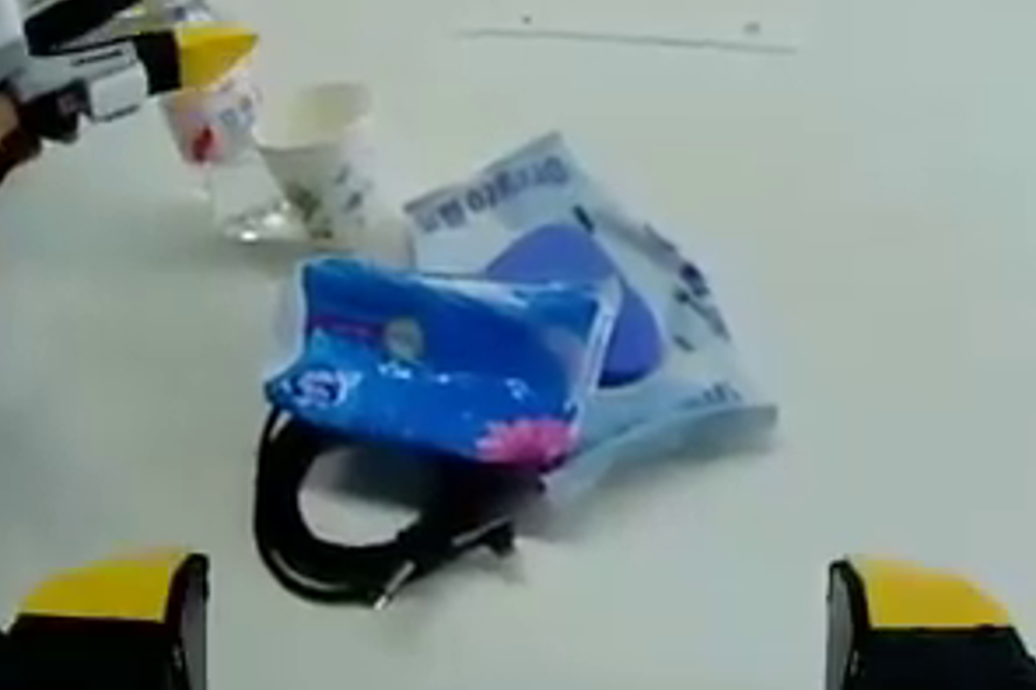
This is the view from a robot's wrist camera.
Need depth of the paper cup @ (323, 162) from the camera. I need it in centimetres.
38.0 centimetres
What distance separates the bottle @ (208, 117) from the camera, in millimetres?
390 millimetres
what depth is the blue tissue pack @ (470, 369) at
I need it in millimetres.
299 millimetres
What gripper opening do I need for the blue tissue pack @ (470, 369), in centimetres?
7.2 centimetres
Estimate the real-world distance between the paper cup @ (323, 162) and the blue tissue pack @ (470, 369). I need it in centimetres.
14.9 centimetres
